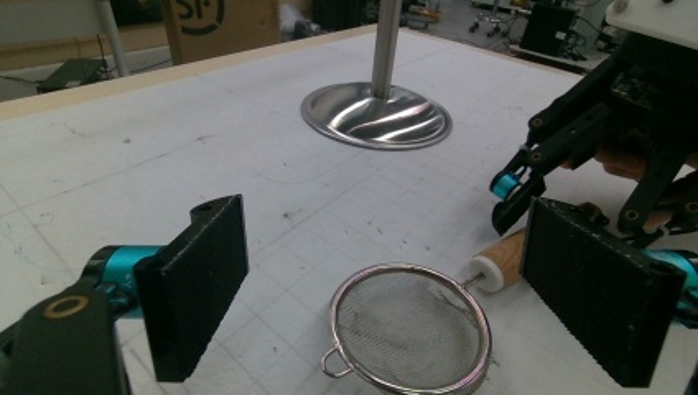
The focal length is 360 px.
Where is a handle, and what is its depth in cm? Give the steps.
Position in the image: (502, 260)
Endpoints: (494, 244), (514, 282)
Span in pixels = √((514 − 494)² + (282 − 244)²) = 43 px
Actual span ≈ 2.2 cm
Depth = focal length × actual span / span in pixels = 360 × 2.2 / 43 = 18.4 cm
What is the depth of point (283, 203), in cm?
23.4
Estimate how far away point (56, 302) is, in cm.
5.8
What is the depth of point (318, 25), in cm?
278.9
